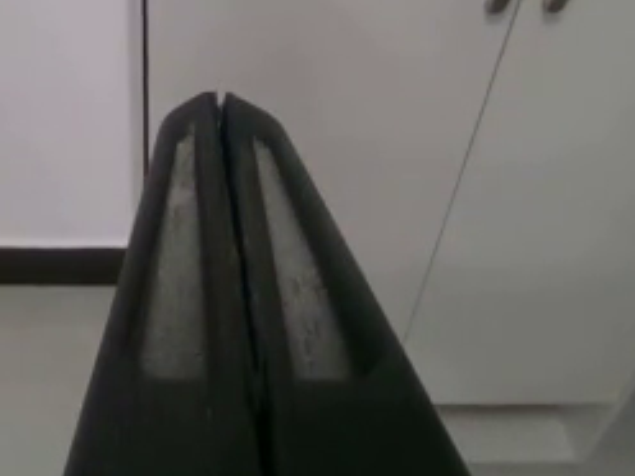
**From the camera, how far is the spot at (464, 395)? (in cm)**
about 99.9cm

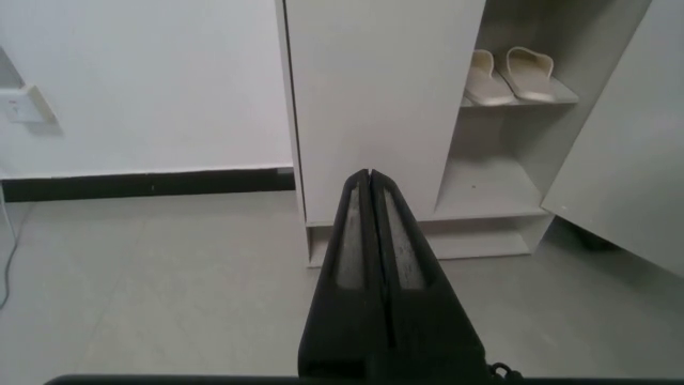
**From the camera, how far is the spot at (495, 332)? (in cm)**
about 70.7cm

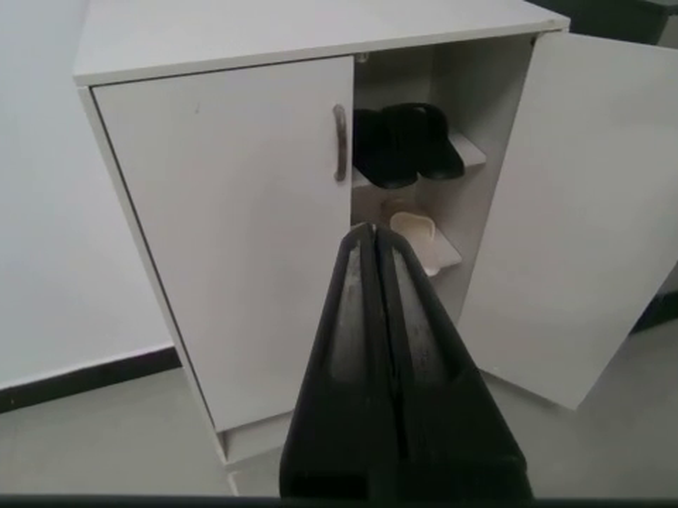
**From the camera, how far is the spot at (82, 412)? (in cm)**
about 102.3cm

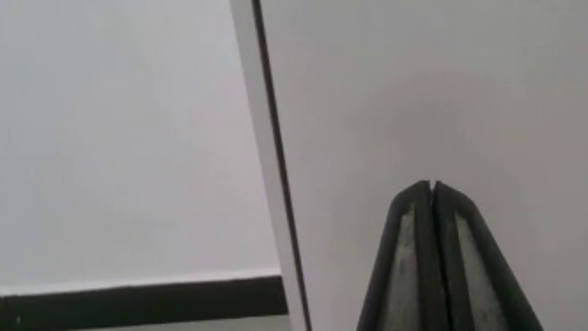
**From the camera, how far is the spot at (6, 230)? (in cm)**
about 74.8cm

